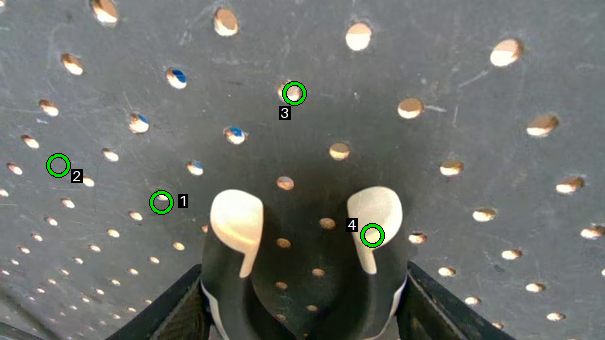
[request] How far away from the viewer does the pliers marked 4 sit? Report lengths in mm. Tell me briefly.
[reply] Maybe 70 millimeters.
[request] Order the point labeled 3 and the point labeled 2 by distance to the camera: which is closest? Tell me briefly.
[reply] Pretty sure it's the point labeled 3.
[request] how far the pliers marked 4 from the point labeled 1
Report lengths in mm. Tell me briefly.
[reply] Around 68 millimeters, point to point.
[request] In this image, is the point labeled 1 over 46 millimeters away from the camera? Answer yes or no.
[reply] Yes.
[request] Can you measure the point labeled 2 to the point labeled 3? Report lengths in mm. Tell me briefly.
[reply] Looks like 87 millimeters.
